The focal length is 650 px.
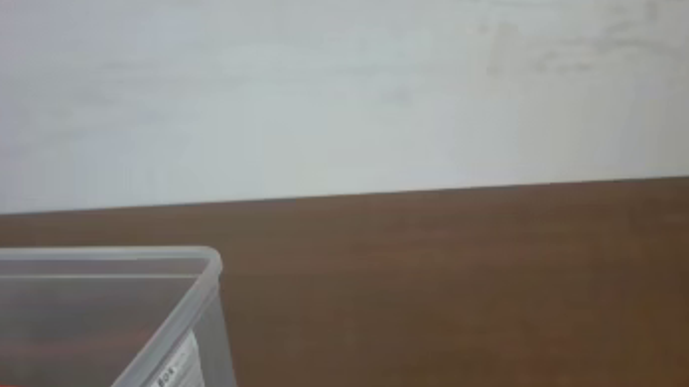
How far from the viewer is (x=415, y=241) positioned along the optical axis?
1.771ft

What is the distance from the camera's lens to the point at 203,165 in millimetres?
667

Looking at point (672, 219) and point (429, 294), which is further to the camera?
point (672, 219)

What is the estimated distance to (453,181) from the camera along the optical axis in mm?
622

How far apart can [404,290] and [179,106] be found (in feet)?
0.996

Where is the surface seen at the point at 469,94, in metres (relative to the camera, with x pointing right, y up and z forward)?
(0.115, 0.091, 0.582)

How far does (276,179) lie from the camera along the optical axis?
65.8 centimetres

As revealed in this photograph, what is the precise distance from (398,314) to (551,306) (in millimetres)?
105

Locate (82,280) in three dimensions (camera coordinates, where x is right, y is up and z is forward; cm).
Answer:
(-14.3, -4.9, 38.4)

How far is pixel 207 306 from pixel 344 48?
31.9 centimetres

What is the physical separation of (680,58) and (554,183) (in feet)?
0.525

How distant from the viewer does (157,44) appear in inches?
24.46

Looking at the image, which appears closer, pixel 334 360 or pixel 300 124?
pixel 334 360

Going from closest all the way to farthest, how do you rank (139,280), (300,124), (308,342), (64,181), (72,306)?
(139,280) → (72,306) → (308,342) → (300,124) → (64,181)

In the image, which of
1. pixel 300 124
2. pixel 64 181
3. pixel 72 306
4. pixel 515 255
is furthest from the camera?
pixel 64 181

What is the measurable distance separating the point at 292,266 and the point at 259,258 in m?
0.037

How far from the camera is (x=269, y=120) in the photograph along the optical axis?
0.632m

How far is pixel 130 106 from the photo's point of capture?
0.654 metres

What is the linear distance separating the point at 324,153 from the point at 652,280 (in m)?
0.328

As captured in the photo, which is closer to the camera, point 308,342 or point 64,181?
point 308,342

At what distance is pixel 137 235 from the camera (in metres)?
0.629

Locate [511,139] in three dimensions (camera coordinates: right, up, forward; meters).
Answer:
(0.157, 0.051, 0.593)

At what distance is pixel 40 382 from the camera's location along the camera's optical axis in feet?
1.427
